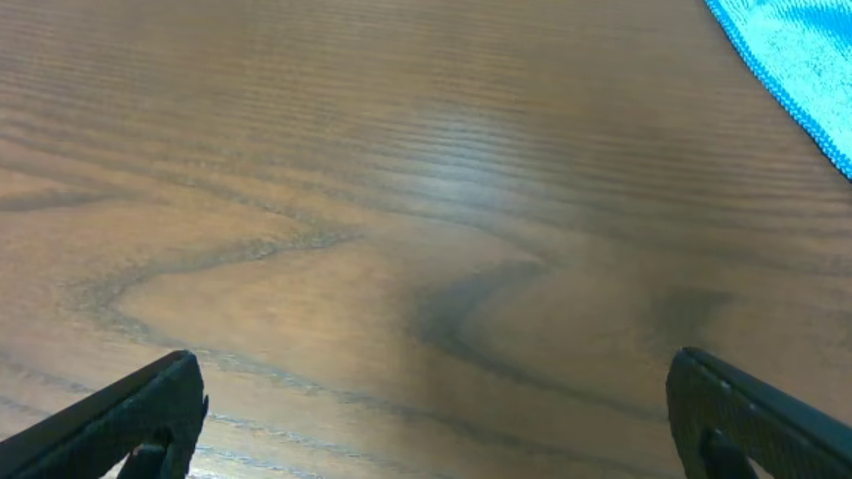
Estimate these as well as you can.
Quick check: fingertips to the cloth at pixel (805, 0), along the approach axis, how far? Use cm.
21.3 cm
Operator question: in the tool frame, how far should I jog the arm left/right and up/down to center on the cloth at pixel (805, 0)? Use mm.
205 mm right, 68 mm up
